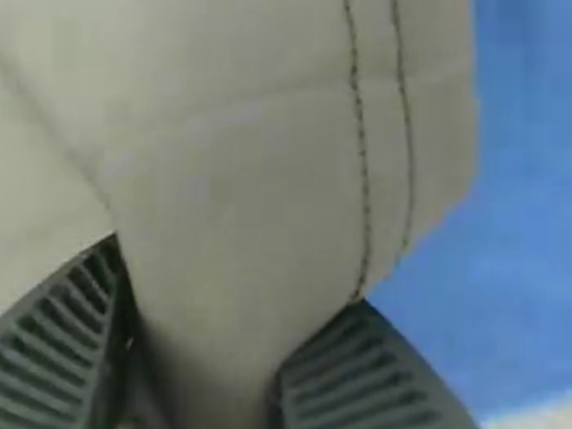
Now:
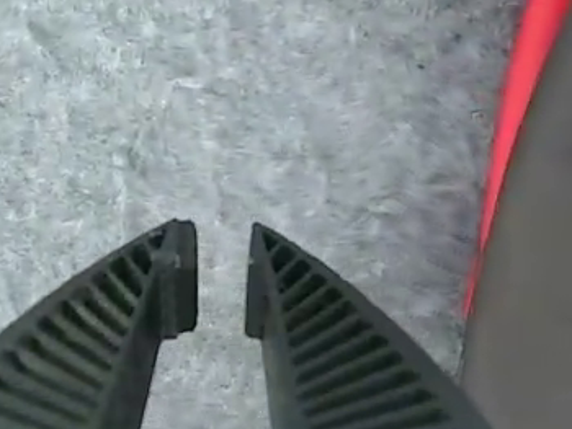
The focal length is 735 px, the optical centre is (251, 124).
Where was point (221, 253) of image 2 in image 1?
out of view
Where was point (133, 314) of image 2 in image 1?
on the gripper
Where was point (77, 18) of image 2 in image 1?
out of view
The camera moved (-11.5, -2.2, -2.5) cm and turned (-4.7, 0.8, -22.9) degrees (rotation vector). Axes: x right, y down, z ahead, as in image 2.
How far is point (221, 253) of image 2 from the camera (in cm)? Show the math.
In image 1: out of view, so can't triangulate
Depth by eye ~ 25.3 cm
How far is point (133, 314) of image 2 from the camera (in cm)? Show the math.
In image 1: it moves with the camera, so can't triangulate
Depth by eye ~ 10.8 cm
